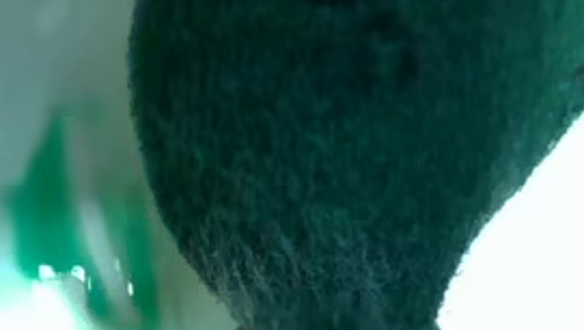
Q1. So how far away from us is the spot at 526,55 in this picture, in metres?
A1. ~0.072 m

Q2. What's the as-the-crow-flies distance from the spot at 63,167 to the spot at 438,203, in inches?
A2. ~2.6 in

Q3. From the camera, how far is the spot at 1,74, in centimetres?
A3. ~10.7 cm

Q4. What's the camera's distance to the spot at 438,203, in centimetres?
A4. ~6.9 cm

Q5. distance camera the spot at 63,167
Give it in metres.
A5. ~0.113 m

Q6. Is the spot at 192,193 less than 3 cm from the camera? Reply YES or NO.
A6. NO

